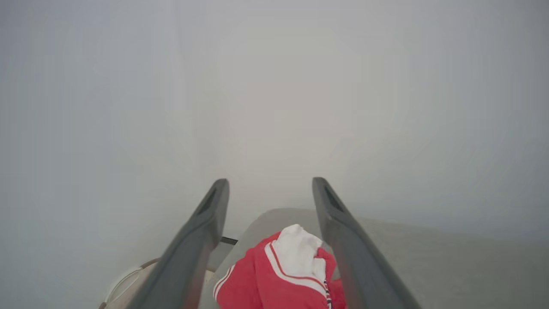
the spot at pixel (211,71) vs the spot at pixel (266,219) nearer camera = The spot at pixel (266,219)
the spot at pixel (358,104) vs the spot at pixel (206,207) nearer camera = The spot at pixel (206,207)
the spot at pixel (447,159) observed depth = 49.6 centimeters
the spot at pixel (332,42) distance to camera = 50.9 centimeters
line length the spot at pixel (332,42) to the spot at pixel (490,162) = 46.1 centimeters
